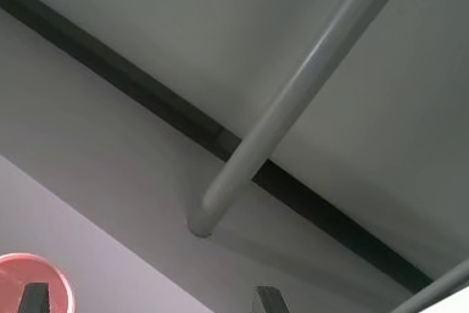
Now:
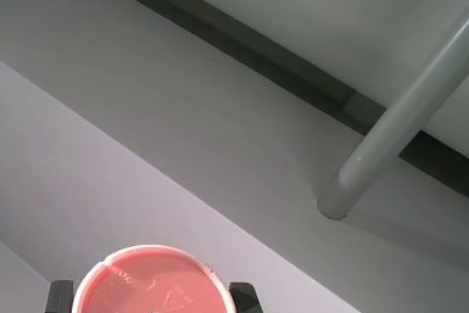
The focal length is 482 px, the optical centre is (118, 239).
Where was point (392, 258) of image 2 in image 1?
[245, 269]
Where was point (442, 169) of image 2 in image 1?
[288, 195]
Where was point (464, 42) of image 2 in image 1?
[288, 98]
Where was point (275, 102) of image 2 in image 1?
[156, 132]
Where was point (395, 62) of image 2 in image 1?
[250, 105]
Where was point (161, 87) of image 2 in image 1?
[54, 112]
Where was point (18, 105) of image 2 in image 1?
out of view
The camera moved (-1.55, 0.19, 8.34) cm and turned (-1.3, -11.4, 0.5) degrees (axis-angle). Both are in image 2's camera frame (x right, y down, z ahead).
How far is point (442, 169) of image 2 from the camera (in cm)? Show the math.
Same point in image 1: (288, 195)
Lens distortion: too large to triangulate
Estimated depth ≈ 80.5 cm
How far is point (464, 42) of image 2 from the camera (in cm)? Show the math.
Same point in image 1: (288, 98)
Lens distortion: too large to triangulate
Estimated depth ≈ 51.8 cm
